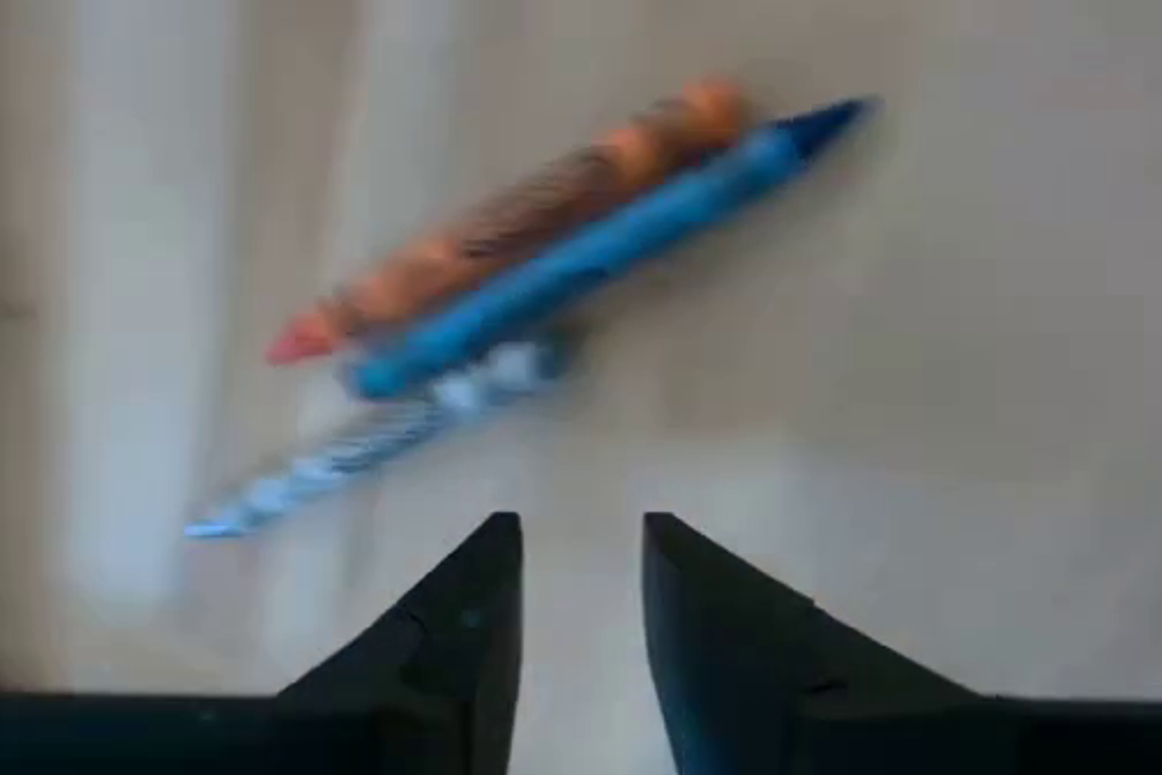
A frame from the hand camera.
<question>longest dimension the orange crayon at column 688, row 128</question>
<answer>approximately 9.3 cm</answer>
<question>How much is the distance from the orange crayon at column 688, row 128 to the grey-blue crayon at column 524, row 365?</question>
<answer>approximately 4.5 cm</answer>
